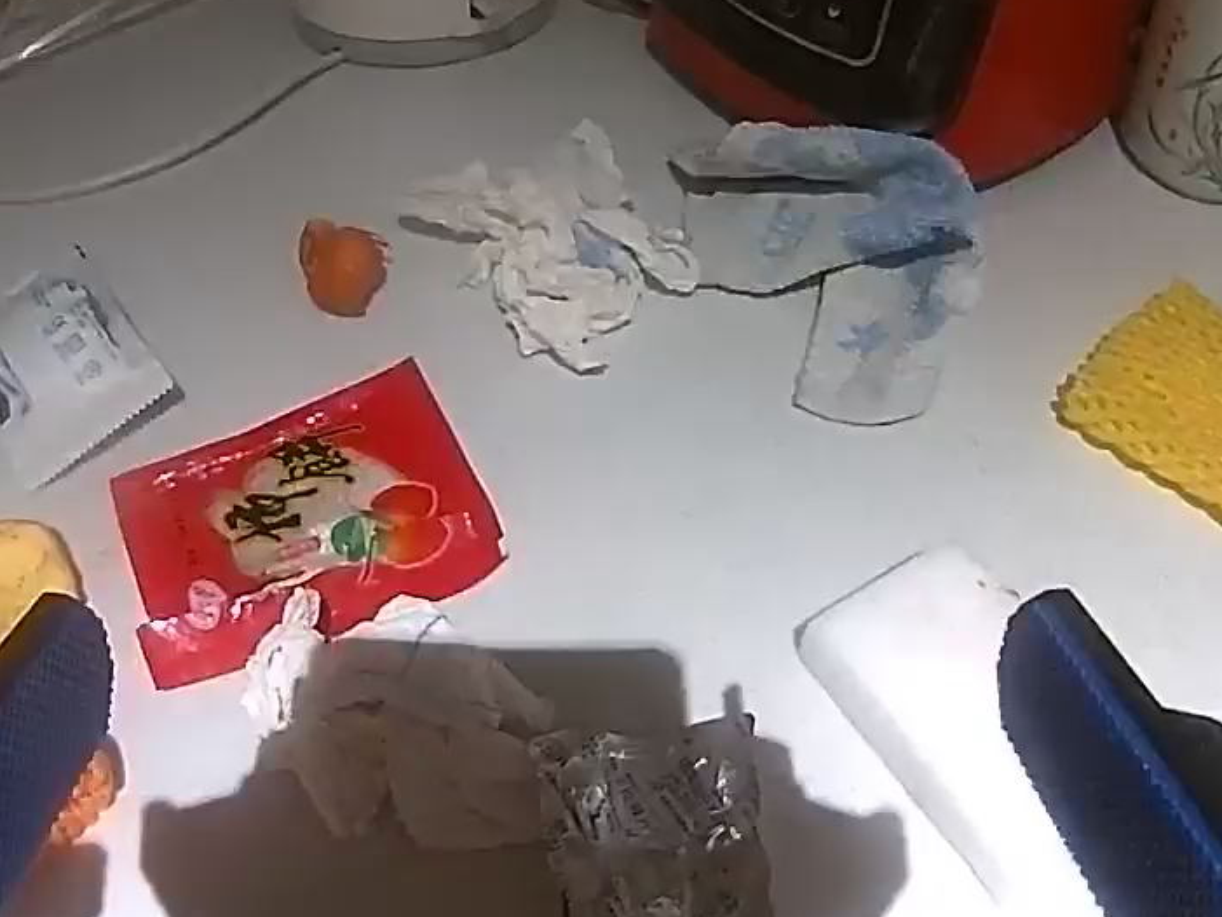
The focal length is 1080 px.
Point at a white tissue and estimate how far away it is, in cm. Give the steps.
Pixel: (569, 258)
Endpoints: (491, 293), (624, 180)
Span in the image = √((624 - 491)² + (293 - 180)²) = 175 px
Actual span ≈ 6.9 cm
Distance from the camera = focal length × actual span / span in the image = 1080 × 6.9 / 175 = 42.6 cm
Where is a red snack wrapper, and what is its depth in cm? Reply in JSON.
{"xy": [356, 494], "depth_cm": 34.3}
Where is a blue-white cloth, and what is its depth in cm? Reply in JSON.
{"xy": [868, 211], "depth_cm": 38.9}
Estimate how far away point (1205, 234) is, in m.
0.438
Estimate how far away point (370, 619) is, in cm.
30.6
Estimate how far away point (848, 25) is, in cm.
41.6
